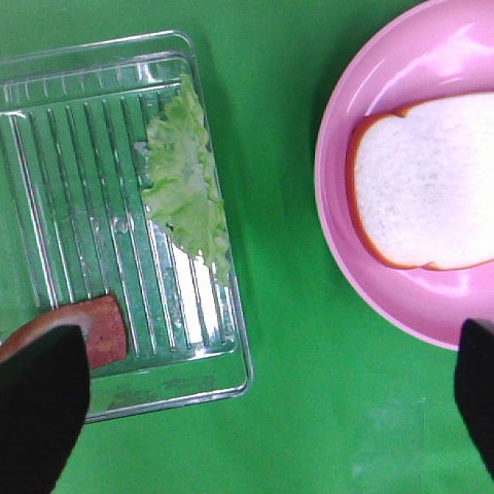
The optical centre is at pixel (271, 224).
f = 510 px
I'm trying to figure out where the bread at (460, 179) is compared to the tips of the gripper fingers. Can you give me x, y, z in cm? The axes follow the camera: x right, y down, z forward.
[11.0, -5.8, 17.5]
